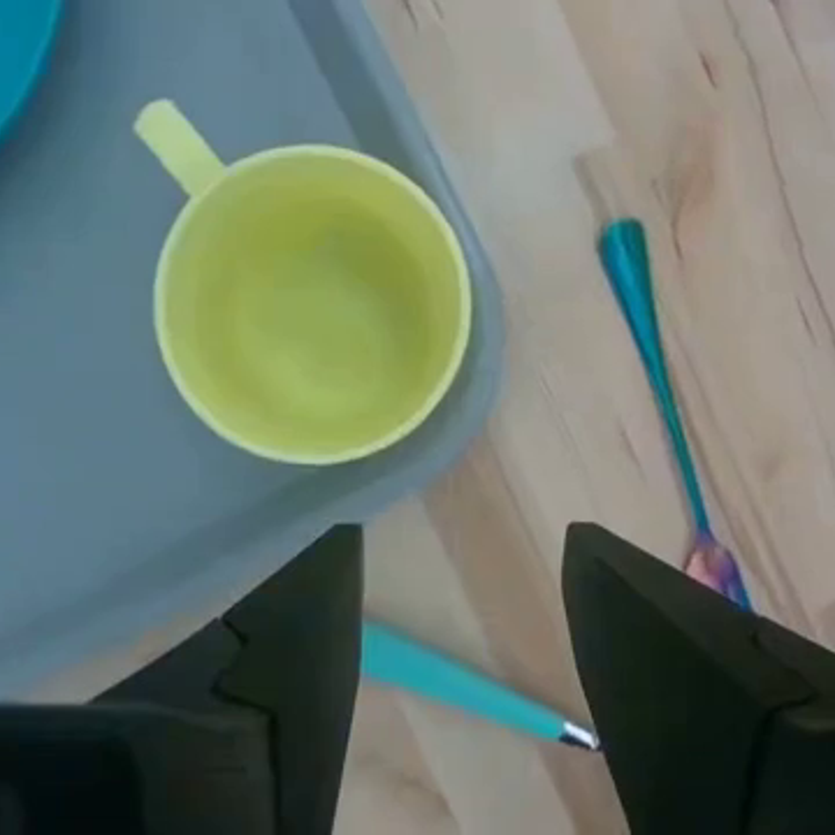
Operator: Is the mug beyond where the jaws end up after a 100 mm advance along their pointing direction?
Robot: Yes.
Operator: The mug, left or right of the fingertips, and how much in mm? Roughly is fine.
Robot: 40 to the left
